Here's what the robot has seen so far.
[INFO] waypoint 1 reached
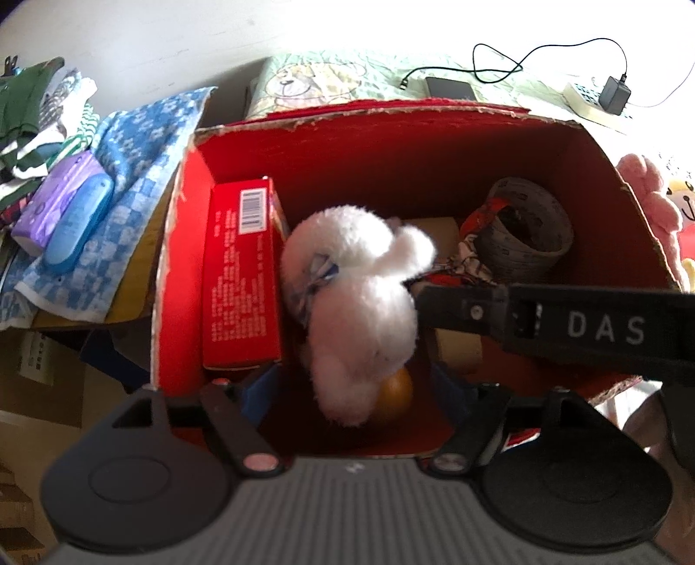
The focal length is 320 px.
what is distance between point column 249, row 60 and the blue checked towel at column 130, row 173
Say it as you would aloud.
Twelve inches.

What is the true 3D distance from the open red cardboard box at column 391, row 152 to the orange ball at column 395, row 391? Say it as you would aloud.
Six inches.

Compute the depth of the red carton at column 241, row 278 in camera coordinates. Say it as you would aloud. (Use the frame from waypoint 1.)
Seven inches.

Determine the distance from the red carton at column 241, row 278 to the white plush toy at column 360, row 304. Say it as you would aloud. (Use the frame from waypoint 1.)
Three inches.

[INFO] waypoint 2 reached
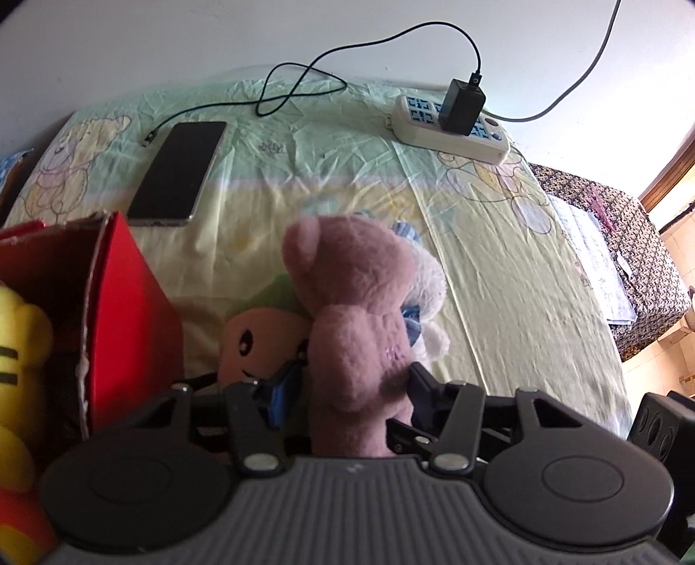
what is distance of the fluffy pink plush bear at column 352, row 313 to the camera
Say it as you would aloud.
Five inches.

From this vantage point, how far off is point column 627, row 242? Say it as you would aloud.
Twenty-five inches.

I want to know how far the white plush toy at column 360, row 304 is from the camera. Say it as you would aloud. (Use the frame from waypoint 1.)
Six inches.

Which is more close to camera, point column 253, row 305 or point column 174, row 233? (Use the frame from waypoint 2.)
Point column 253, row 305.

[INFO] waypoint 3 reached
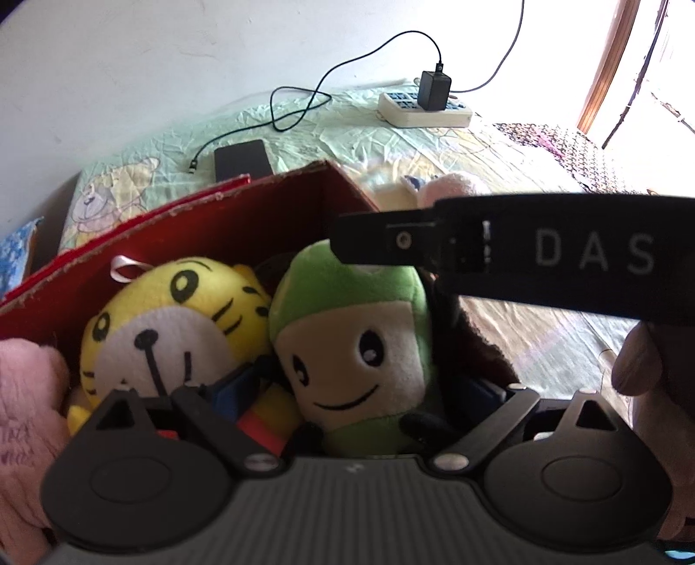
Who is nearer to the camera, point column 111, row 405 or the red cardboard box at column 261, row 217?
Point column 111, row 405.

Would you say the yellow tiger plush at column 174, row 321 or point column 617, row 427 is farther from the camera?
The yellow tiger plush at column 174, row 321.

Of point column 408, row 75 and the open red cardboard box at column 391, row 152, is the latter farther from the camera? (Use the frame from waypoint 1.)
Nope.

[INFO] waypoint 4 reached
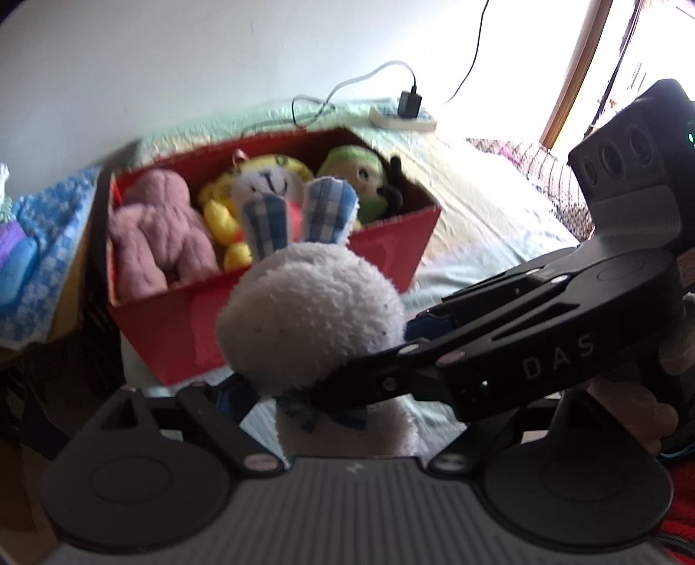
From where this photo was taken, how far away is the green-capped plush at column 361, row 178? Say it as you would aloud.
Twelve inches.

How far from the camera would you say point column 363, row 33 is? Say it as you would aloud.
Twenty-four inches.

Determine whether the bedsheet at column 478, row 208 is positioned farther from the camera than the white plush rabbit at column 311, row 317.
Yep.

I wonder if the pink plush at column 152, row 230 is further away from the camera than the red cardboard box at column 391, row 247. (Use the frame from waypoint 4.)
Nope.

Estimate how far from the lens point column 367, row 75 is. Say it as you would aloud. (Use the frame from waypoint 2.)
Eighteen inches.

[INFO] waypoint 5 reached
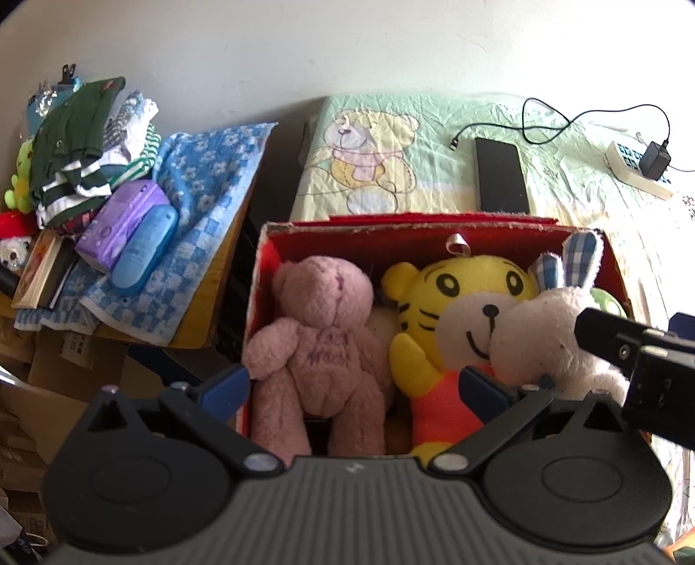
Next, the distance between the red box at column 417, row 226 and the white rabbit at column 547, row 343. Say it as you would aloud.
Five inches.

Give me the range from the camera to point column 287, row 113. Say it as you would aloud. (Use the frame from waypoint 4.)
Twenty-seven inches.

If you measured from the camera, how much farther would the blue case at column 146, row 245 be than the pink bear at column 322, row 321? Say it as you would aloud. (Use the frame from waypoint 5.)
Seven inches.

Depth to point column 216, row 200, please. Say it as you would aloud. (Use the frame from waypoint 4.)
Eleven inches.

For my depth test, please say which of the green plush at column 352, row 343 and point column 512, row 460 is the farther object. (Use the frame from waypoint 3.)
The green plush at column 352, row 343.

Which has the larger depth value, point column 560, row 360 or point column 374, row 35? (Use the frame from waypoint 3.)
Point column 374, row 35.

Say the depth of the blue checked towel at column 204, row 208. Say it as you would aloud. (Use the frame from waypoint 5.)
Seventeen inches.

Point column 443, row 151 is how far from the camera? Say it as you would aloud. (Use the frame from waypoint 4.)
Twenty-six inches.

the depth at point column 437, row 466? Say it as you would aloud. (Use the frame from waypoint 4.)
Two inches.

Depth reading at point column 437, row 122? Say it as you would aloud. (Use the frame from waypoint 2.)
Fifteen inches.

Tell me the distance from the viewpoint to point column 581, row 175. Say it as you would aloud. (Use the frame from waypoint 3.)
Thirty inches.

